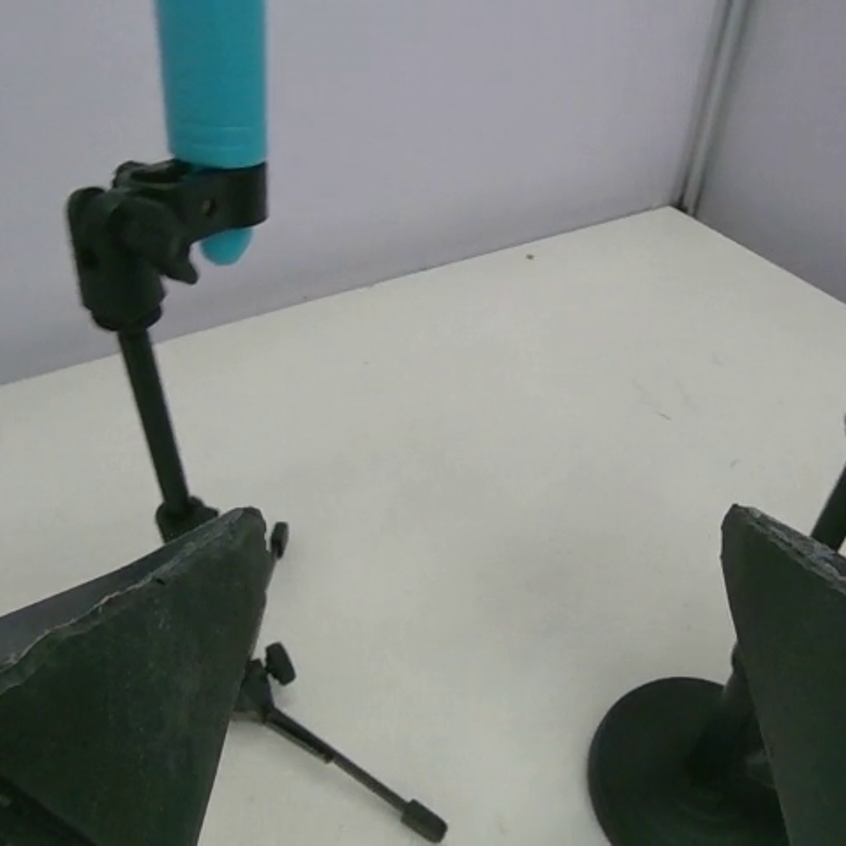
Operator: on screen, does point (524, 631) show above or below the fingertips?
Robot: below
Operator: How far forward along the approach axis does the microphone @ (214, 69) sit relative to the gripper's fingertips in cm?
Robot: 14.8 cm
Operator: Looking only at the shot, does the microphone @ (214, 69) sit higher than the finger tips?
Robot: yes
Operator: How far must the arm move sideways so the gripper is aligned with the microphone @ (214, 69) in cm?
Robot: 8.8 cm to the left
